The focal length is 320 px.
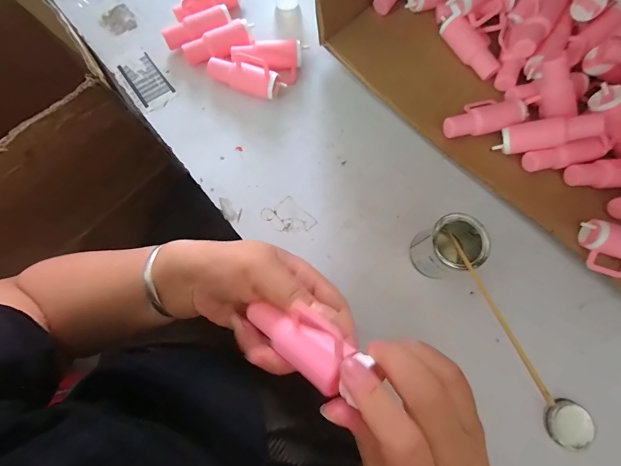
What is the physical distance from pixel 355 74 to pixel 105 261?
33.5cm

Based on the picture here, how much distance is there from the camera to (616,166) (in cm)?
31.7

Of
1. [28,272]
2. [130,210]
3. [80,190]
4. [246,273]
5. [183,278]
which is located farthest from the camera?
[130,210]

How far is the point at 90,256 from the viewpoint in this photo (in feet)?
0.965

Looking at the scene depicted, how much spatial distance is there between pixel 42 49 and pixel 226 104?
833 mm

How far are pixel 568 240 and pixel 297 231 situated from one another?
280mm

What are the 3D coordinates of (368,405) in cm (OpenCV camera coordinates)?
(2.8, 8.4, 15.3)

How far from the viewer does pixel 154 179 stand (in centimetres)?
53.6

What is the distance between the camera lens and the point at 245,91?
368mm

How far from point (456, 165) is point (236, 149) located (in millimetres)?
249

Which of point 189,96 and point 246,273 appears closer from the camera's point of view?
point 246,273

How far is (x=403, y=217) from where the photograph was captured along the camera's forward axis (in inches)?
13.65

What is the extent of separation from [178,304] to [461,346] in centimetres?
27.5

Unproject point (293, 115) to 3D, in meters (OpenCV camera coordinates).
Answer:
(-0.020, -0.140, 0.375)

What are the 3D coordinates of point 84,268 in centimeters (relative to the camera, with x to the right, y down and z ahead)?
(-20.5, 3.2, 28.8)

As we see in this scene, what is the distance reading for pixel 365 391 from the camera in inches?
6.19

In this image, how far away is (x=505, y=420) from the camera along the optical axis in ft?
1.006

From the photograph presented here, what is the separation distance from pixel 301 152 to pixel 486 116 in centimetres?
20.6

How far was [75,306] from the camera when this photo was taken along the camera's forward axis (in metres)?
0.275

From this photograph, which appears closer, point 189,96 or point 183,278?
point 183,278

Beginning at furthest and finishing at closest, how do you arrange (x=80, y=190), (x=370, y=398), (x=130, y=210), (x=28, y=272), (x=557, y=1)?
(x=130, y=210) → (x=80, y=190) → (x=557, y=1) → (x=28, y=272) → (x=370, y=398)

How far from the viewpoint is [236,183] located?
0.350 m
